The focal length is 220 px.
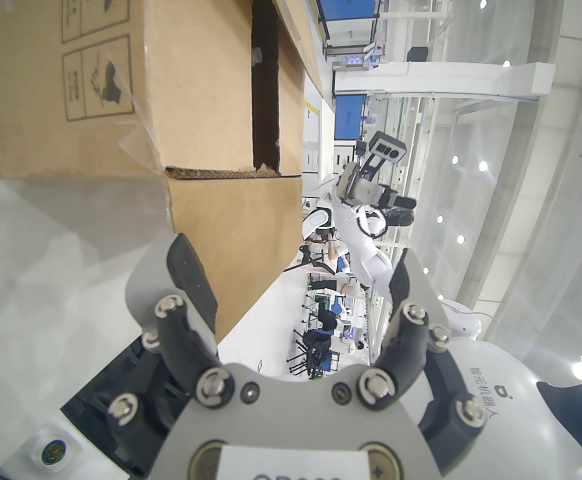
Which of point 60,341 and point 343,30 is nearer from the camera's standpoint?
point 60,341

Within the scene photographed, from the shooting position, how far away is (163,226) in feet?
0.980

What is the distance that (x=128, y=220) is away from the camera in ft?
0.813

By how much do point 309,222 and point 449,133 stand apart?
631.9 centimetres

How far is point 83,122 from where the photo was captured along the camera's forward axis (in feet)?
0.340

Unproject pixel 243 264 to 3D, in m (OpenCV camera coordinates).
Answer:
(-0.046, 0.021, 0.186)

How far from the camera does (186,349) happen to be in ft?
0.221

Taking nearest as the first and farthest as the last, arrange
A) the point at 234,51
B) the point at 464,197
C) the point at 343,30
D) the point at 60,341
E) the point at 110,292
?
the point at 234,51 → the point at 60,341 → the point at 110,292 → the point at 343,30 → the point at 464,197

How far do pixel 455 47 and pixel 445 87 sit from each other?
1.034 meters

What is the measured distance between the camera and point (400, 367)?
0.064m

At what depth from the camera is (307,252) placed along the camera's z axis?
2.866 metres

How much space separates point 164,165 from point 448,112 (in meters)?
7.879

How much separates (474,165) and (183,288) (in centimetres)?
746.5

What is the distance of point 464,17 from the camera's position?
14.622 ft

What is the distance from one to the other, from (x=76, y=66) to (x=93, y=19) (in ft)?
0.078

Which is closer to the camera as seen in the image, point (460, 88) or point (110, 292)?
point (110, 292)

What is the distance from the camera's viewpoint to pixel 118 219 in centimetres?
23.6

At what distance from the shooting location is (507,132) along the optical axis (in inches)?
185.72

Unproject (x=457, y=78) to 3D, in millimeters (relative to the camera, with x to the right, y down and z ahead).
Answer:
(3763, -3797, 4766)

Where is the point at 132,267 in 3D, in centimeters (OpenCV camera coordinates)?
(-20.1, 3.3, 25.7)

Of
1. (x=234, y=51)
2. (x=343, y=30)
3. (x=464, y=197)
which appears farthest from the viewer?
(x=464, y=197)

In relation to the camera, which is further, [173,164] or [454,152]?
[454,152]

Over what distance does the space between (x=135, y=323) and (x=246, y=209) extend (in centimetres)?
22.6
